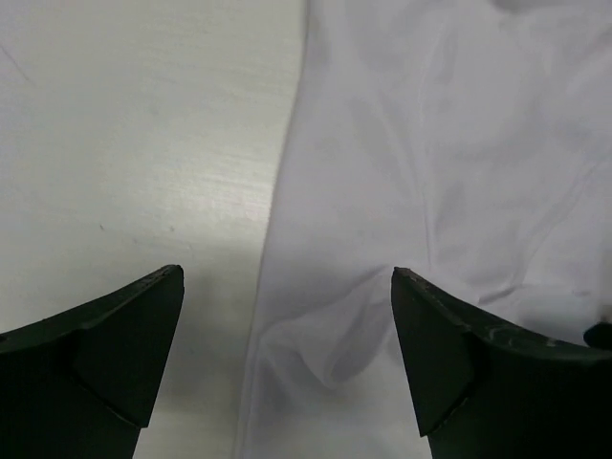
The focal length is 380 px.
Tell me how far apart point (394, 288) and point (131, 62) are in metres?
0.182

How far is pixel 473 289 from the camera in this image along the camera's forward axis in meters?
0.231

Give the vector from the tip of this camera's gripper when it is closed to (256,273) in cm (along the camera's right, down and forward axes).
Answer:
(-1.8, 0.6, 6.3)

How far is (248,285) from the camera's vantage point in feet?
0.694

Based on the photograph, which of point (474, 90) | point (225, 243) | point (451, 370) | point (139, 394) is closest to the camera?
point (451, 370)

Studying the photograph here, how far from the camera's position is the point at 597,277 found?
24.5cm

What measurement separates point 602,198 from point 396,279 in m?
0.199

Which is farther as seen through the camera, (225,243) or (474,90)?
(474,90)

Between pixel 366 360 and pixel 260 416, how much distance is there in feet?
0.225

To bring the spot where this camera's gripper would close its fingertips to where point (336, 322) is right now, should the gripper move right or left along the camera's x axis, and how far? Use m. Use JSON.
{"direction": "right", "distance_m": 0.027}

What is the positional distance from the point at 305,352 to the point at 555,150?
0.205m

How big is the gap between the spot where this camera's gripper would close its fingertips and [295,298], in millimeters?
69

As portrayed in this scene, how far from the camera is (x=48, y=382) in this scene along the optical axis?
7.2cm

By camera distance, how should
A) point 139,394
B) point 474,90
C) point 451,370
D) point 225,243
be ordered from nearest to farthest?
1. point 451,370
2. point 139,394
3. point 225,243
4. point 474,90

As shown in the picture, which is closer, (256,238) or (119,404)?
(119,404)

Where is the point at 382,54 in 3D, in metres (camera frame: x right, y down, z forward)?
(0.051, -0.107, 0.225)

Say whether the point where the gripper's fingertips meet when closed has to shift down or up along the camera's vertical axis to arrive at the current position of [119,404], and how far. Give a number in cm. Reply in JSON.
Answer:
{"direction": "down", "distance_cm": 2.9}

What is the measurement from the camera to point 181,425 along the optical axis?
0.205 metres

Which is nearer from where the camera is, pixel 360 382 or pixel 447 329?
pixel 447 329

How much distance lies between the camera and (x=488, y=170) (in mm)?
234

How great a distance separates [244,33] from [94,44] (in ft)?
0.267

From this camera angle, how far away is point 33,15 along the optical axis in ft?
0.647

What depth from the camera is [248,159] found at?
0.212 meters

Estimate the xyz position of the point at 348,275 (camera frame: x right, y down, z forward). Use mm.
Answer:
(29, 25, 220)

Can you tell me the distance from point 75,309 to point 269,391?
141mm

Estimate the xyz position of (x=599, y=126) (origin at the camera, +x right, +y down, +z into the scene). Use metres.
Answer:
(0.199, -0.071, 0.246)

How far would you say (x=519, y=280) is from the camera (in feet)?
0.775
